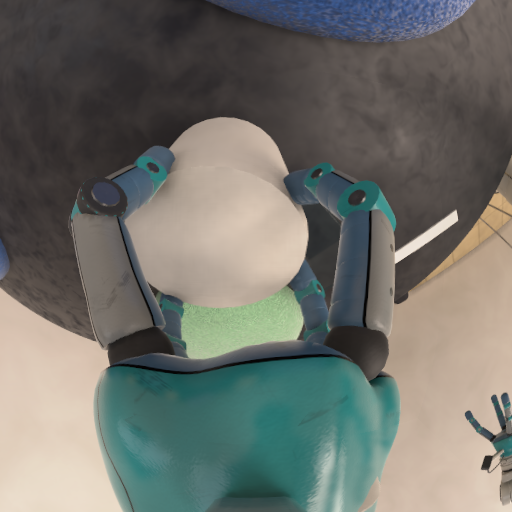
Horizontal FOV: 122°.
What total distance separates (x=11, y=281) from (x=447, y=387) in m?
2.257

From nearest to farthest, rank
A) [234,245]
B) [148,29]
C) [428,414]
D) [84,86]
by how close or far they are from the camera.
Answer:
[234,245] < [148,29] < [84,86] < [428,414]

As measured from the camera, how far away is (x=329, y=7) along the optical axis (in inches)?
4.11

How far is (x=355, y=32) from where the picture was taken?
132 millimetres

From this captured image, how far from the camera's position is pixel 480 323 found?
1.144 m

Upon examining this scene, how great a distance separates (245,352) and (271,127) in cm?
23.7

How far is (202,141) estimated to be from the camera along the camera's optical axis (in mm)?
109

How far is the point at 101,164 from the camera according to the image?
0.758 ft

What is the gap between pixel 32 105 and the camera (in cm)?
15.6

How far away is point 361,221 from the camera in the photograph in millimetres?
59

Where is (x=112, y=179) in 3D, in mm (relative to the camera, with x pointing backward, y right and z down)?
(-60, -43, -23)

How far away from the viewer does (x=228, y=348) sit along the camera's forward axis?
0.406 metres

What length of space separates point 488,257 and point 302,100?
2.124m

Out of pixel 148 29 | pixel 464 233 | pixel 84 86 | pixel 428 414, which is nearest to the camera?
pixel 148 29

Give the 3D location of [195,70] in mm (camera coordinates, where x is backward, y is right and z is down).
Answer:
(-174, -57, -176)

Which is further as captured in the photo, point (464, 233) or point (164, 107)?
point (464, 233)

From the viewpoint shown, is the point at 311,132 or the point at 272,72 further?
the point at 311,132

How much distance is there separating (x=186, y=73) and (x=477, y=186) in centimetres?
43.8

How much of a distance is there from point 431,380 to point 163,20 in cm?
207.0

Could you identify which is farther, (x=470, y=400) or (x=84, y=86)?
(x=470, y=400)

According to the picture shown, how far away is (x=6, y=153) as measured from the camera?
7.28 inches

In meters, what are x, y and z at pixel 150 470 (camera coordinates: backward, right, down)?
(-0.025, -0.017, 0.035)

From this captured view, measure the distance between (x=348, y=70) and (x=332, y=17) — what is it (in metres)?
0.067
